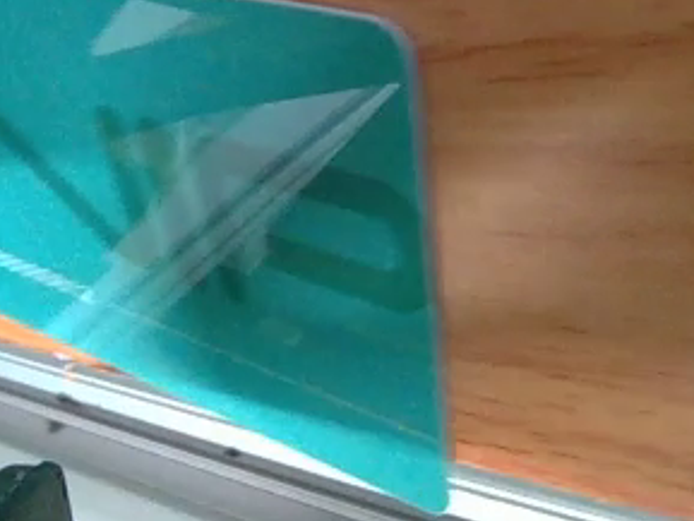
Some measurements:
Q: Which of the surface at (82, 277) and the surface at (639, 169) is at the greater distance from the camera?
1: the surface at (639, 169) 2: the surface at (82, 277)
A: 2
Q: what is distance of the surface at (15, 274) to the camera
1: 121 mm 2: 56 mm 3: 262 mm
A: 1
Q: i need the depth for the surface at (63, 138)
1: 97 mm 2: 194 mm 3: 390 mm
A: 1
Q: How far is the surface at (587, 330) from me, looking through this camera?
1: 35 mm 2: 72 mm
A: 2
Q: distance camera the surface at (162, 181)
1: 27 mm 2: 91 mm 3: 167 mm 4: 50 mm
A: 2
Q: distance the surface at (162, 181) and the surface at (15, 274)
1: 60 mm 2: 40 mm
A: 2
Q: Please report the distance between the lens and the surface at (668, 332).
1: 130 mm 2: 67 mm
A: 2
